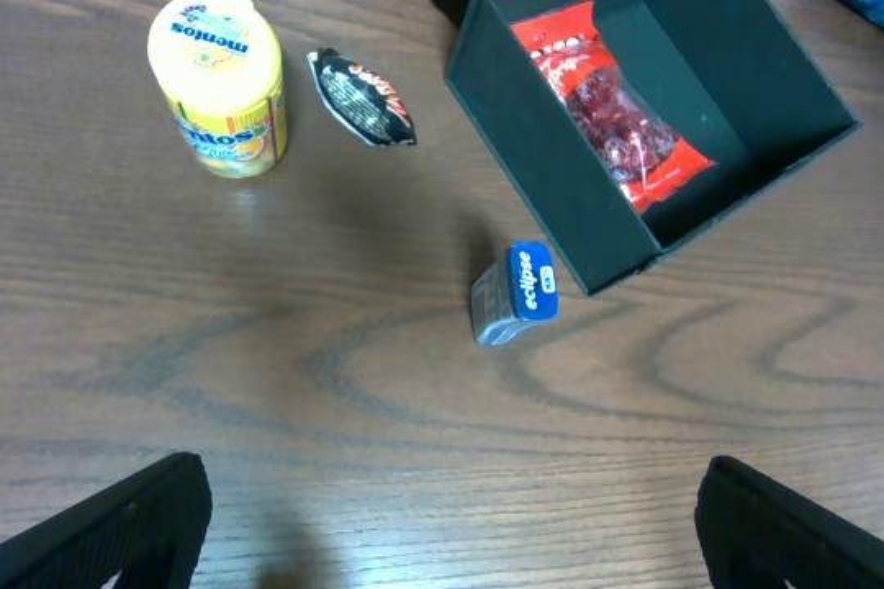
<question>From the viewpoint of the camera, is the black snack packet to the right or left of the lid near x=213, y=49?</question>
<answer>Right.</answer>
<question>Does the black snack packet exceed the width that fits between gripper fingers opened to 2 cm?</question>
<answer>Yes.</answer>
